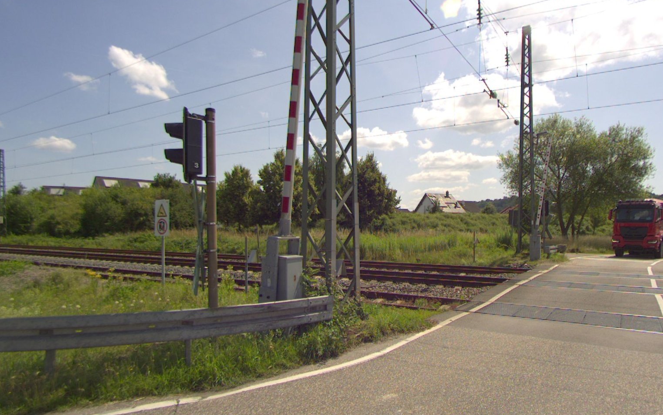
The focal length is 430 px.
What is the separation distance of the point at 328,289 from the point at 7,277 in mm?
11494

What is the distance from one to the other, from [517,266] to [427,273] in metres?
4.70

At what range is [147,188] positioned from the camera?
56.2m

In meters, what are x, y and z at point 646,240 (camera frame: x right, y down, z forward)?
(18.75, 1.85, 24.10)

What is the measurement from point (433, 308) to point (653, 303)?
15.5 feet

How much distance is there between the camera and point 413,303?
30.6 ft

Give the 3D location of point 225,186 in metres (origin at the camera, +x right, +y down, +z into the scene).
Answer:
(-11.88, -2.14, 49.78)

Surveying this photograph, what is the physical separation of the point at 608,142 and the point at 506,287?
3442cm

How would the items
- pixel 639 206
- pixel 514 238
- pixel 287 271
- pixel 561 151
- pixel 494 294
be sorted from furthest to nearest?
pixel 561 151 > pixel 639 206 > pixel 514 238 > pixel 494 294 > pixel 287 271

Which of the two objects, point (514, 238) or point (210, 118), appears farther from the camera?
point (514, 238)

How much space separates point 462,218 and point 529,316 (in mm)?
52855

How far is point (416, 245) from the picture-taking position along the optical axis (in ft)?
76.8

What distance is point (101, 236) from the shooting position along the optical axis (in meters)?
43.7

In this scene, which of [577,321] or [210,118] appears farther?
[577,321]

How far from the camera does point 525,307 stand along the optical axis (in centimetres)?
847

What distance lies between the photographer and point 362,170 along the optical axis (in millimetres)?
46324

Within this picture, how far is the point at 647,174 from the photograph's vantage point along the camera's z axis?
3648cm

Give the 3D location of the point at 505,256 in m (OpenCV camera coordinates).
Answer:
(8.07, 2.19, 19.20)

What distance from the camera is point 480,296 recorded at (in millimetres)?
9924

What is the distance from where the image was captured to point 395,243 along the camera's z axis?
83.4 feet

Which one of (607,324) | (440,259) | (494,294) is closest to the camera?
(607,324)

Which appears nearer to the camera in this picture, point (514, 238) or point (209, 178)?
point (209, 178)

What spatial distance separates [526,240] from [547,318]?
13.3 metres
